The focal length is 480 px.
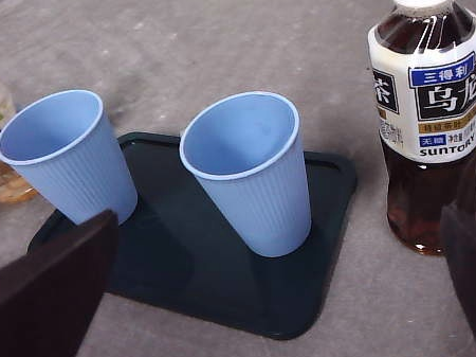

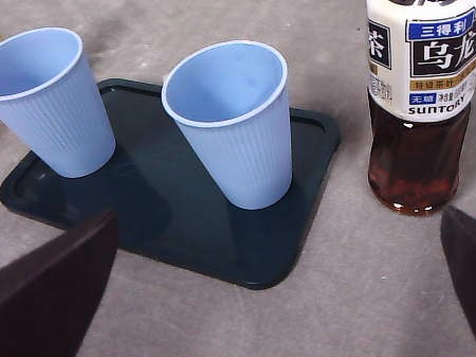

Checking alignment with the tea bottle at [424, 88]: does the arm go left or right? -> right
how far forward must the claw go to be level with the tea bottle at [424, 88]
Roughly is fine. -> 14 cm
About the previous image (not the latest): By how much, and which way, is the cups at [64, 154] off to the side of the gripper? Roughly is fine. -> left by 15 cm
